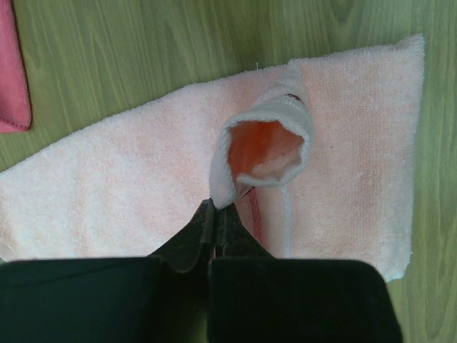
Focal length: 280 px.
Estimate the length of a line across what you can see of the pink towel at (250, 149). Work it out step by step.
Physical span ≈ 32.3 cm
Edges: (61, 139), (412, 158)
Span in pixels = √((412 - 61)² + (158 - 139)²) = 352 px
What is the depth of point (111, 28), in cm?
24.0
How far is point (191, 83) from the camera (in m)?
0.240
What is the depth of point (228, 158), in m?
0.126
